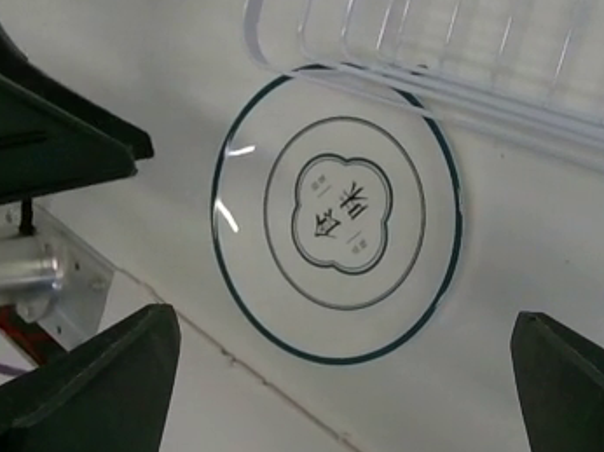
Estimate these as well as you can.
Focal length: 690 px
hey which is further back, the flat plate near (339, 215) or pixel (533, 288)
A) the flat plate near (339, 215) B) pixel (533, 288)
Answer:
A) the flat plate near (339, 215)
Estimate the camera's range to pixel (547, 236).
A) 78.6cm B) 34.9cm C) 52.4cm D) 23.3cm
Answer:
B) 34.9cm
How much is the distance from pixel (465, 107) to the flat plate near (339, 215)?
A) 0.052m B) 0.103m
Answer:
B) 0.103m
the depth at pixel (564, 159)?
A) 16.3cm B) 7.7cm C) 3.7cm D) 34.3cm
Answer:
D) 34.3cm
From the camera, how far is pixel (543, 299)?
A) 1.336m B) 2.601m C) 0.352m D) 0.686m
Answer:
C) 0.352m
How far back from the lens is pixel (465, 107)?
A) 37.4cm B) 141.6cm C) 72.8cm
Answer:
A) 37.4cm
